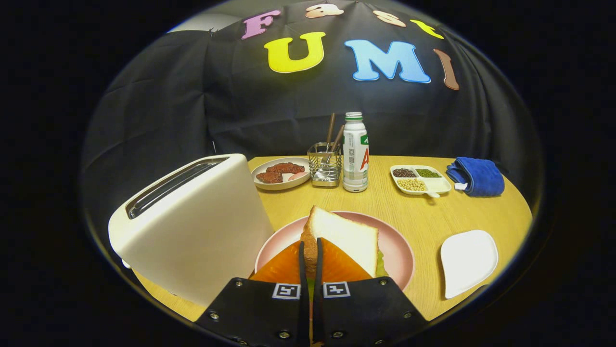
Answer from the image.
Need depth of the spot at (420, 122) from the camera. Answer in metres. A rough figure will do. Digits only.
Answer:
0.54
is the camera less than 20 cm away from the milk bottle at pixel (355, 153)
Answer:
No
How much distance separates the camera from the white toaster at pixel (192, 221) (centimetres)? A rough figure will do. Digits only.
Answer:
11
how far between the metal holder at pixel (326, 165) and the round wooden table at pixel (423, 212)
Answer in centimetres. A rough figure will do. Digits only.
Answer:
27
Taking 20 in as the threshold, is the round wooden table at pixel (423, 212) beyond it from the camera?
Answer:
No
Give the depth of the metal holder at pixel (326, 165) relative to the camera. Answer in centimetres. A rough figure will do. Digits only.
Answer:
41
